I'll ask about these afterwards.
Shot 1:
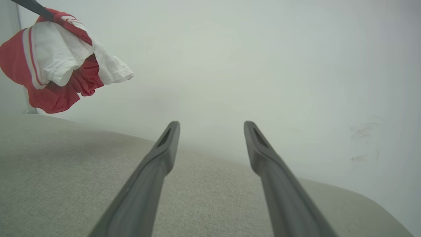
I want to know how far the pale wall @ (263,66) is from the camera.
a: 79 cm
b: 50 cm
b
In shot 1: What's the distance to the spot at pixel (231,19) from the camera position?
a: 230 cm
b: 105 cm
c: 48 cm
c
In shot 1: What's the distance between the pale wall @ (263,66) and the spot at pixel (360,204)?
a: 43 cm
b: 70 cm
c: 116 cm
a
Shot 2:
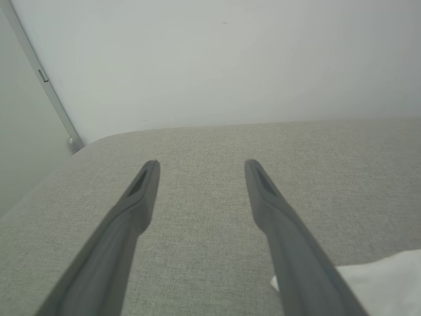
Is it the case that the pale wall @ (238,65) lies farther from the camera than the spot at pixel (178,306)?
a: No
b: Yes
b
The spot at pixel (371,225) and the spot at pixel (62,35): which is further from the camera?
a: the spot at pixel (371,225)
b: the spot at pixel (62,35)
b
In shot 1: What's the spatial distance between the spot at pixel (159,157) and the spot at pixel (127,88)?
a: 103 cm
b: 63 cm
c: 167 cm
b
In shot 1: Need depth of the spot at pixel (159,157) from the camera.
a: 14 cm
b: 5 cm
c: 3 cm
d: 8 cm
d
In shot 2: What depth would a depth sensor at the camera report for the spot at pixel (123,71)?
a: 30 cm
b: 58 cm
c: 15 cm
b
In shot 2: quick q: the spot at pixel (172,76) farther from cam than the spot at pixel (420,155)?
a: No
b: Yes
b
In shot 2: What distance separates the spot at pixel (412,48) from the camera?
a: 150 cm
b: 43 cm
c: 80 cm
b
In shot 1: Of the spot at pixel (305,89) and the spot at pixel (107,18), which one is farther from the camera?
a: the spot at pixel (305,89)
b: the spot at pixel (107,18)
b
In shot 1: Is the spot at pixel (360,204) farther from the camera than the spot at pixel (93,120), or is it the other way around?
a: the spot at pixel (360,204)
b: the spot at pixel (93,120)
b
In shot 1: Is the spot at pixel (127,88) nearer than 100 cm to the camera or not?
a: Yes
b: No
a
